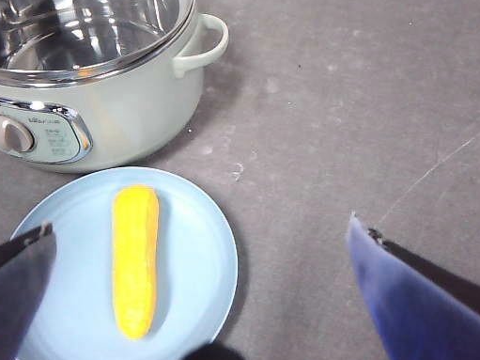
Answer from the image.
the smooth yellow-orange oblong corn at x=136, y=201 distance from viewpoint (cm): 37.2
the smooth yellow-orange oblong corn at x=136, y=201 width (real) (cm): 3.4
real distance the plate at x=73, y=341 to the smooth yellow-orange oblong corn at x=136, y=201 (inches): 4.7
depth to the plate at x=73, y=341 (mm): 333
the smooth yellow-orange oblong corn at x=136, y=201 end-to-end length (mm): 128
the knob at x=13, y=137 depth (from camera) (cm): 36.0
